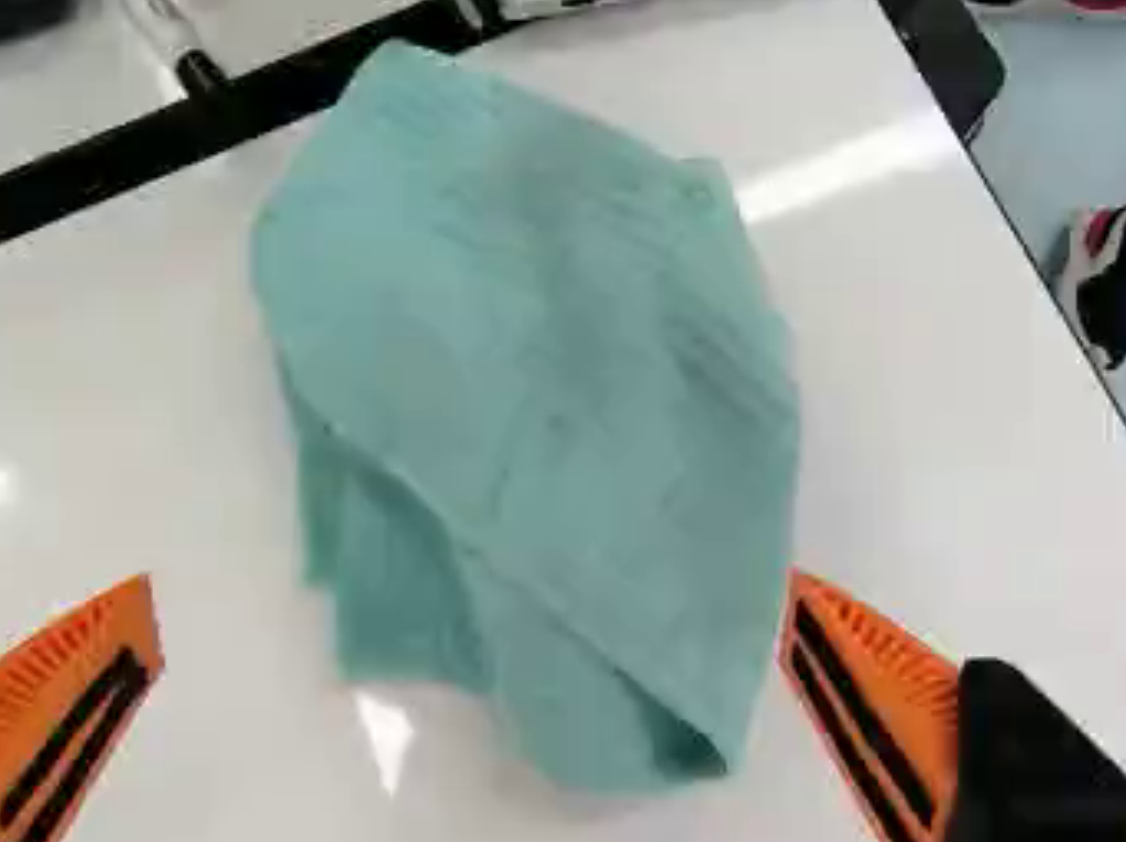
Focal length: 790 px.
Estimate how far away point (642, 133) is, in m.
0.31
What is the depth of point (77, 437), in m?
0.31
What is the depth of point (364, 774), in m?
0.28
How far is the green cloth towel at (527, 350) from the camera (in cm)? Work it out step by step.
Real span ~ 25.3 cm
Endpoints: (474, 75), (612, 791)
Apparent span = sqrt((612 - 474)**2 + (791 - 75)**2) = 729 px
Distance from the camera = focal length * real span / apparent span = 790 * 25.3 / 729 = 27.4 cm
